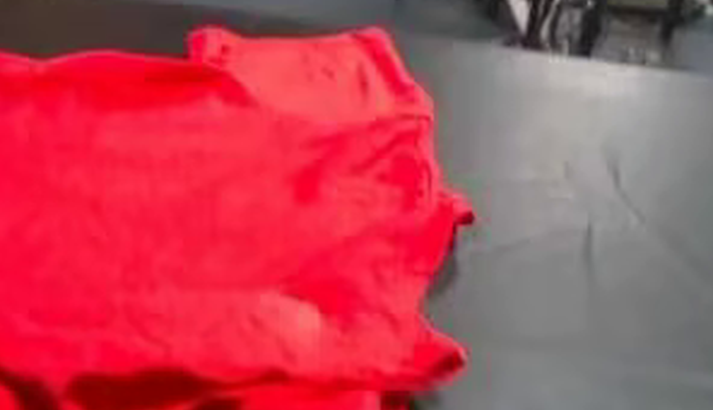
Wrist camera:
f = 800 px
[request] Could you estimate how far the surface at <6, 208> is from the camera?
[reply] 35.5 cm
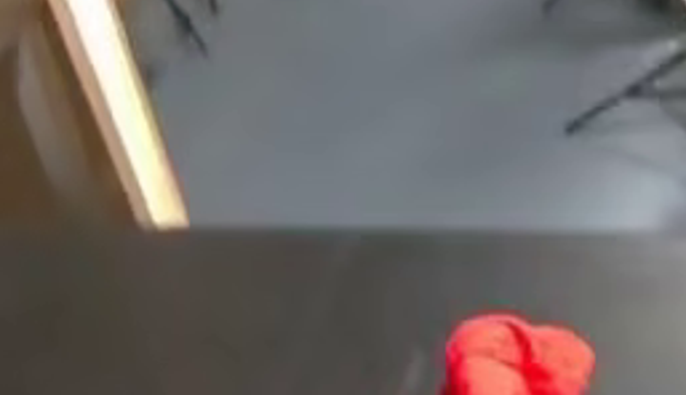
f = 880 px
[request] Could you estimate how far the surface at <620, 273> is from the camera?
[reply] 35.8 cm
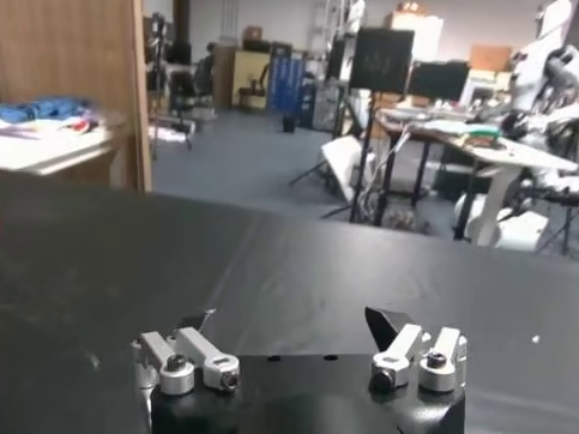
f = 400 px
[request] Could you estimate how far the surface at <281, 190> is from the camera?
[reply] 340.1 cm
